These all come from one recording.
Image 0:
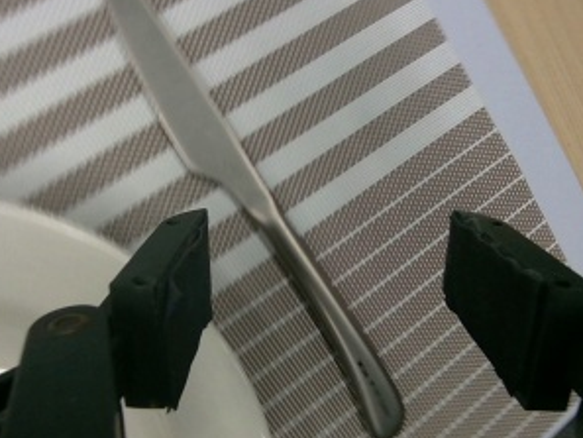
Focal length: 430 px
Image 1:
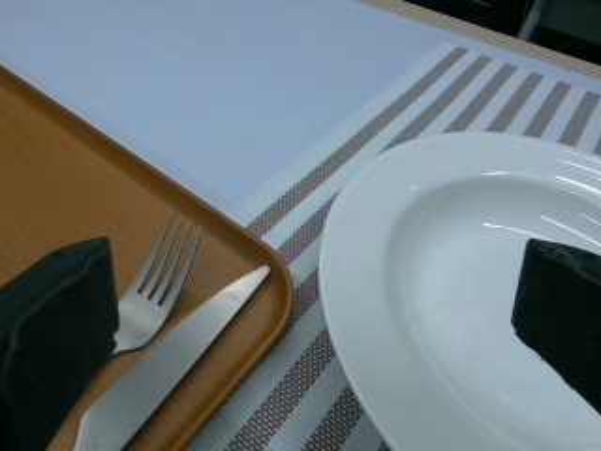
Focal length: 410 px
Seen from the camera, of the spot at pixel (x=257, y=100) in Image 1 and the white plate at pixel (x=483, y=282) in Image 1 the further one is the spot at pixel (x=257, y=100) in Image 1.
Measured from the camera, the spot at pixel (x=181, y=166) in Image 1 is 24.9 cm away.
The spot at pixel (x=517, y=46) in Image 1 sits 42.3 cm from the camera.
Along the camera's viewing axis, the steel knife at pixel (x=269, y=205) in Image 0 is 16.7 cm out.
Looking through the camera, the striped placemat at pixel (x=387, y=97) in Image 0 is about 18.0 cm away.
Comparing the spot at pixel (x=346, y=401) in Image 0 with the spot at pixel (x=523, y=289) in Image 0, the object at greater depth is the spot at pixel (x=346, y=401) in Image 0.
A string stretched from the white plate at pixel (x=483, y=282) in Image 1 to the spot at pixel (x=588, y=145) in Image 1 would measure 16.7 cm.
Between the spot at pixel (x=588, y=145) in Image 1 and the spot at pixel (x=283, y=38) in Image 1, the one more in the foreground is the spot at pixel (x=588, y=145) in Image 1.
